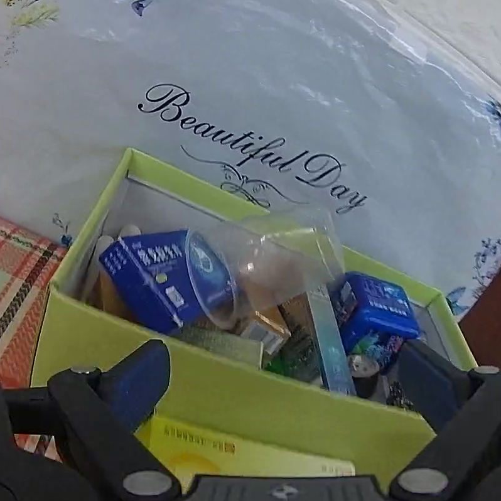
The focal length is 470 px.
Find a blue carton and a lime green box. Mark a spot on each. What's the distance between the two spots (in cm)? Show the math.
Blue carton: pixel (375, 317), depth ≈ 32.2 cm
Lime green box: pixel (215, 393), depth ≈ 20.5 cm
Offset in the image plane ≈ 9.8 cm
Depth offset = 32.2 − 20.5 = 11.7 cm
Total distance = √(offset in the image plane² + depth offset²) = √(9.8² + 11.7²) = 15.3 cm
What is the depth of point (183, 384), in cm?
20.0
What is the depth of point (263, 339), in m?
0.29
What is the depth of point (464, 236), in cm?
36.7
